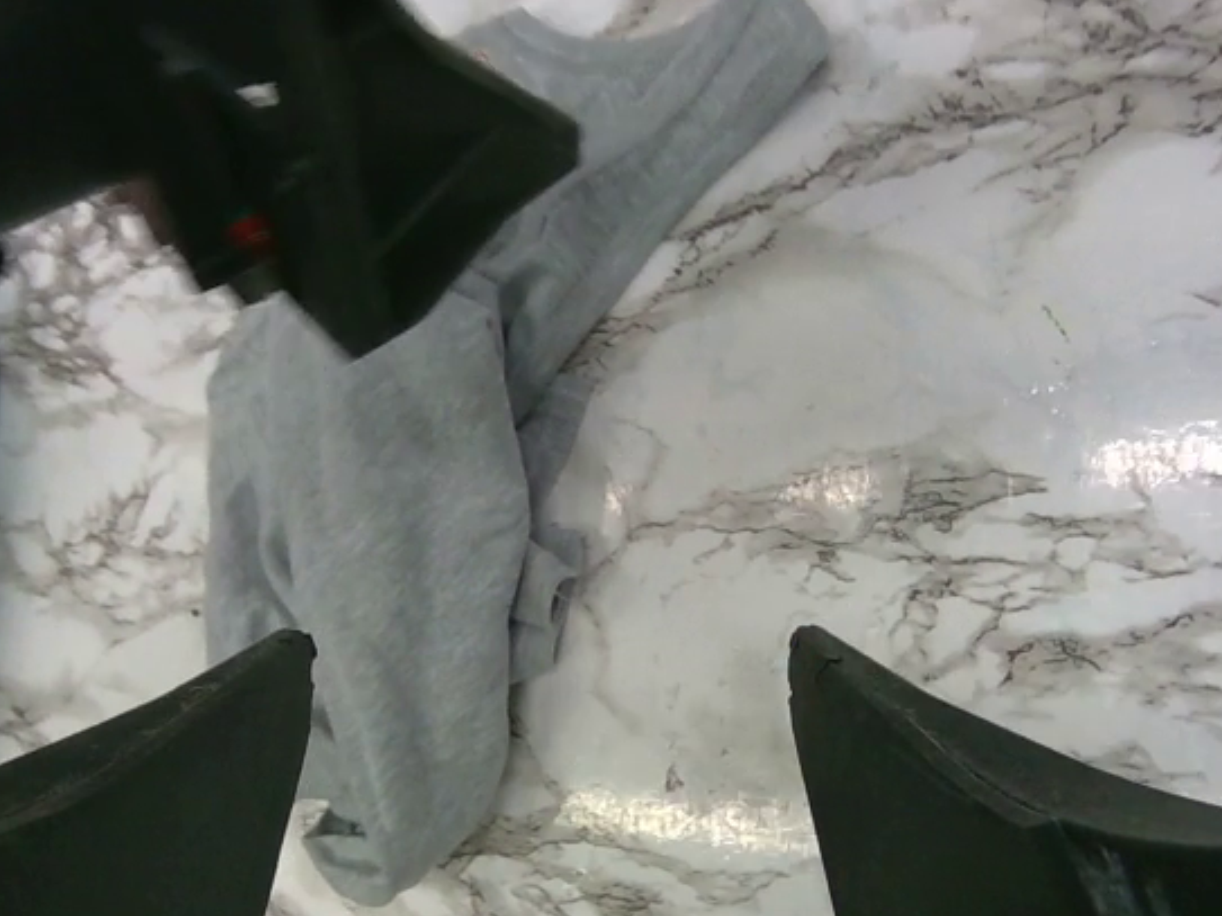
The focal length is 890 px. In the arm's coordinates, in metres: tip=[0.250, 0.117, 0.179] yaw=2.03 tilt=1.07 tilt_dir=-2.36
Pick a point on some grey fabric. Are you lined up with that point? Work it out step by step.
Grey fabric: pixel (379, 482)
Where the gripper would land if it went straight down: (808, 638)
Gap right in the picture ≈ -0.134 m
Gap up in the picture ≈ 0.055 m
Picture right, in the arm's axes = (cos(yaw), sin(yaw)) = (cos(2.03), sin(2.03)) = (-0.443, 0.896)
Picture up, in the arm's axes = (-sin(yaw), cos(yaw)) = (-0.896, -0.443)
Move = gap right × picture right + gap up × picture up = -0.134 × (-0.443, 0.896) + 0.055 × (-0.896, -0.443) = (0.010, -0.144) m
New position = tip + move = (0.250, 0.117) + (0.010, -0.144) = (0.260, -0.027) m
Length of the move = √(0.010² + (-0.144)²) = 0.144 m
Lined up (within 0.02 m)? 0.144 ≥ 0.02, so no
